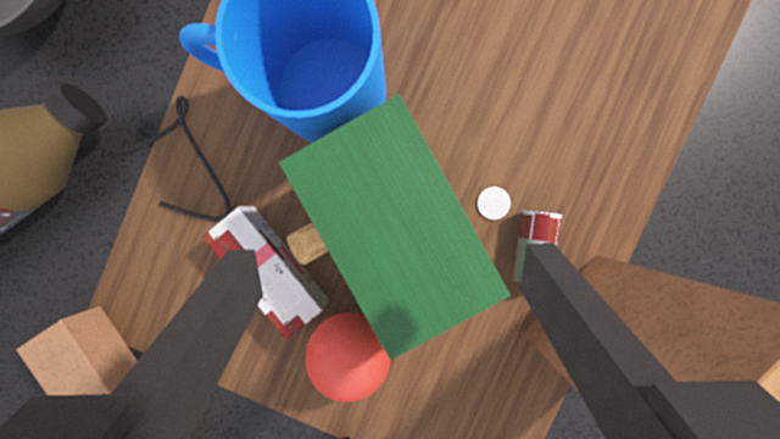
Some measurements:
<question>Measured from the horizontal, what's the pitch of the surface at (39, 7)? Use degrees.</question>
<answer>68 degrees.</answer>
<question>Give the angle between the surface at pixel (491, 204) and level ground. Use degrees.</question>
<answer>0 degrees.</answer>
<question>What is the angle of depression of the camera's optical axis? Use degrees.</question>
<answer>87 degrees.</answer>
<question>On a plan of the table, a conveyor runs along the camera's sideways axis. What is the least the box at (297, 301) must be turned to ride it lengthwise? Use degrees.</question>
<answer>51 degrees.</answer>
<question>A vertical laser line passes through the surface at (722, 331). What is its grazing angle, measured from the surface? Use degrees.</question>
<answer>0 degrees.</answer>
